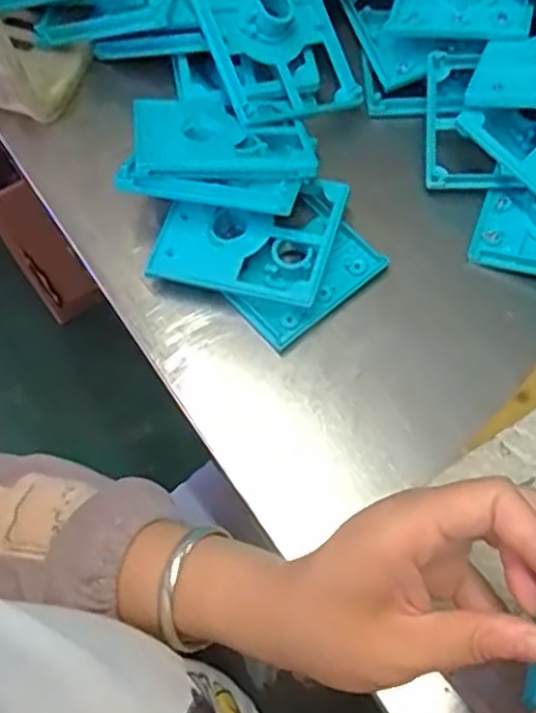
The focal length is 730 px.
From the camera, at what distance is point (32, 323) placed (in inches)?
52.57

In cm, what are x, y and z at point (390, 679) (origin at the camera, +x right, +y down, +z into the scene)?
(4.5, 12.0, 26.2)

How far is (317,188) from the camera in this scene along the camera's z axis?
1.670ft

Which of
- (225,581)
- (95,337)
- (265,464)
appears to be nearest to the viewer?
(225,581)

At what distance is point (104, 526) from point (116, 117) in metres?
0.35

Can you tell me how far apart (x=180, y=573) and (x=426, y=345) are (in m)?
0.24

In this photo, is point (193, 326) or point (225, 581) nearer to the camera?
point (225, 581)

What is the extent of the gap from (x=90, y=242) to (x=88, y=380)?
0.83m

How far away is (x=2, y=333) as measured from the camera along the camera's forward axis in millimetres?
1335

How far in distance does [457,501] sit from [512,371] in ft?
0.76

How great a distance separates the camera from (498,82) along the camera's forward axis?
1.570 feet

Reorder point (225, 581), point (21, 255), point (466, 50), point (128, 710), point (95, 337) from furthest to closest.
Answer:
1. point (95, 337)
2. point (21, 255)
3. point (466, 50)
4. point (225, 581)
5. point (128, 710)

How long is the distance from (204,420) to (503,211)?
251 mm

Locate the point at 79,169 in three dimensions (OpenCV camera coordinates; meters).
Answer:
(-0.135, -0.134, 0.556)

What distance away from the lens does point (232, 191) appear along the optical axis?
18.76 inches

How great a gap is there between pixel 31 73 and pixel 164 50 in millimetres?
100

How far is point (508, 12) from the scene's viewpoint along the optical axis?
517mm

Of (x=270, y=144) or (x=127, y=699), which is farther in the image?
(x=270, y=144)

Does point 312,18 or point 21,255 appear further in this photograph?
point 21,255

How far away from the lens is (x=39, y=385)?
133.5 centimetres

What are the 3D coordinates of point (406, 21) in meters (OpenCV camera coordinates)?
(0.098, -0.232, 0.530)

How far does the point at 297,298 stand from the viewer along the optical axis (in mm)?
475

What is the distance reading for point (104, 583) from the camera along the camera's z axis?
32.0cm
